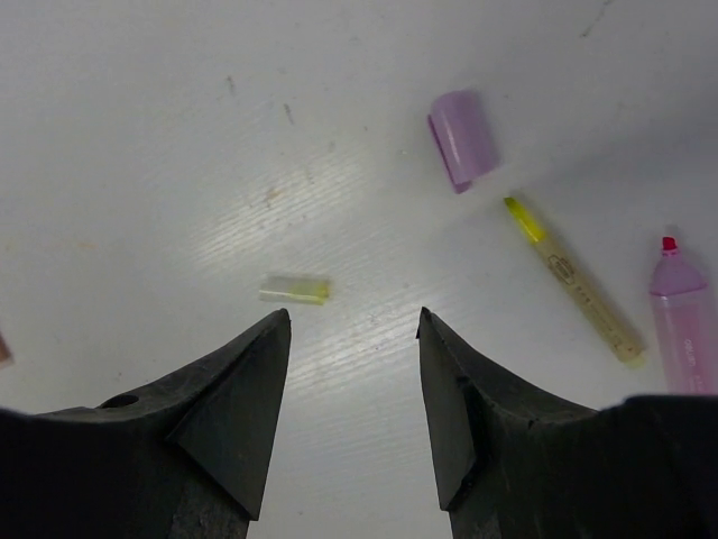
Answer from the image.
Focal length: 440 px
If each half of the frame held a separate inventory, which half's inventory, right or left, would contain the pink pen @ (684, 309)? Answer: right
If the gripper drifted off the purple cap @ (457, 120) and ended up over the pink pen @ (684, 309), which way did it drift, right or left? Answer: right
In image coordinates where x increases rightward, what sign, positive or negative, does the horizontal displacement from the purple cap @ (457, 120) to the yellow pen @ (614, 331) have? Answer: positive
